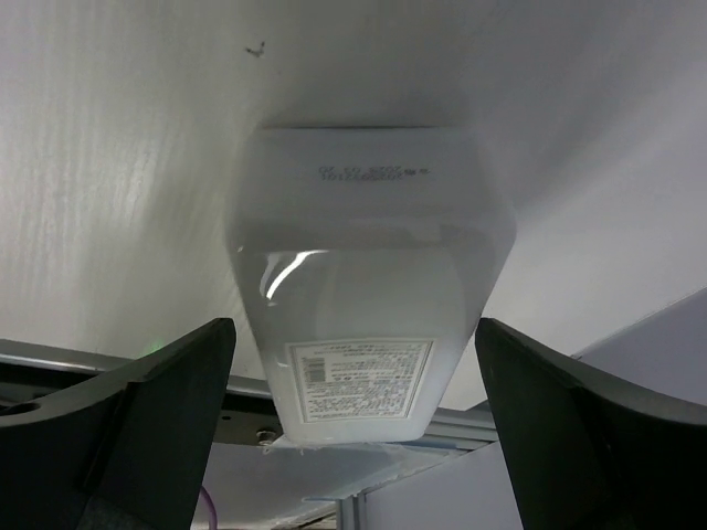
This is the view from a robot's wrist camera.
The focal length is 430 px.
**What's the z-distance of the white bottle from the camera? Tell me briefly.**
About 0.106m.

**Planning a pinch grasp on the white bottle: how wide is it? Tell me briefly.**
Roughly 0.070m.

